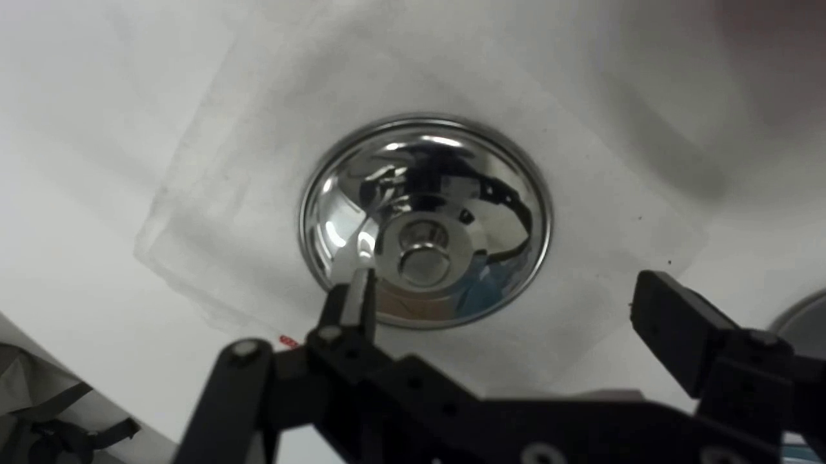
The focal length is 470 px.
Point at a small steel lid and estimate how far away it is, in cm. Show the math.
Pixel: (433, 194)
Opposite edges: (298, 222), (551, 222)
Size in pixels = 551 - 298 = 253 px
Real size ≈ 9.2 cm
Distance from the camera = focal length · real size / size in pixels = 470 · 9.2 / 253 = 17.1 cm
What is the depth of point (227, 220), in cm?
18.3
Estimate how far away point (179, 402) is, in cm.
25.4
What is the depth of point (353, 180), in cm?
16.5
